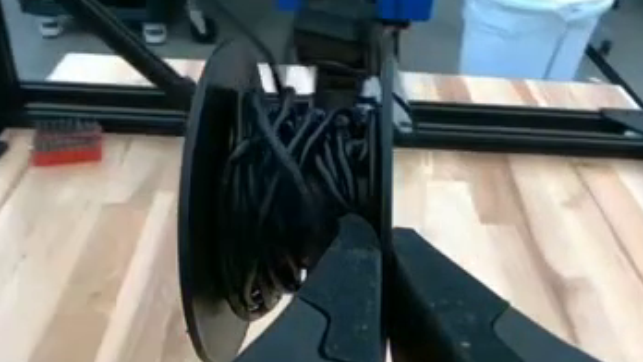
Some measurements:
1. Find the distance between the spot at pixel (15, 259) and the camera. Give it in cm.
49.3cm.
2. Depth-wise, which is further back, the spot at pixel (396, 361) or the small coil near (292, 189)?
The small coil near (292, 189).
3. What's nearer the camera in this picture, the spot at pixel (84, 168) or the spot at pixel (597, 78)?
The spot at pixel (84, 168).
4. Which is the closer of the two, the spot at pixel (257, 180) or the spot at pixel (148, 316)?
The spot at pixel (257, 180).
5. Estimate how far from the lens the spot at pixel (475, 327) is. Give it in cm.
6.9cm.
